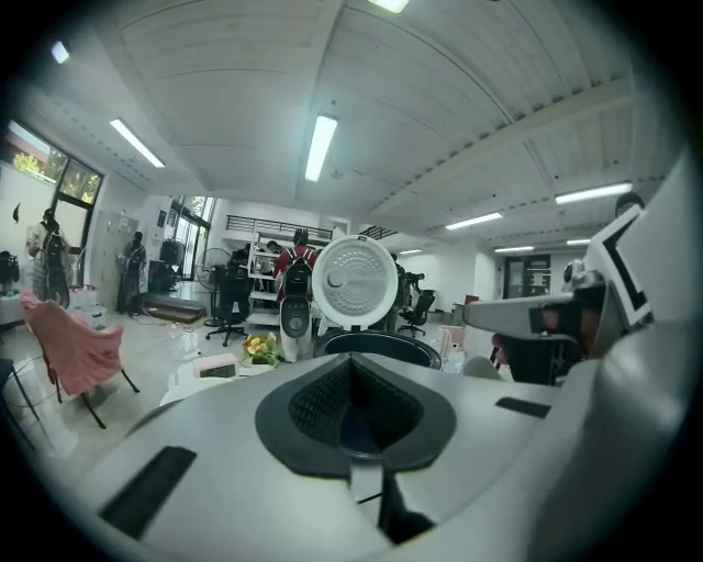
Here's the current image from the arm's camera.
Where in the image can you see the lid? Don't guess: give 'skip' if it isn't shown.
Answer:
(353, 283)
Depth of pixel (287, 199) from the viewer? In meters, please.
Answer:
~3.41 m.
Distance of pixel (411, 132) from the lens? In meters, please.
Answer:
~1.55 m.
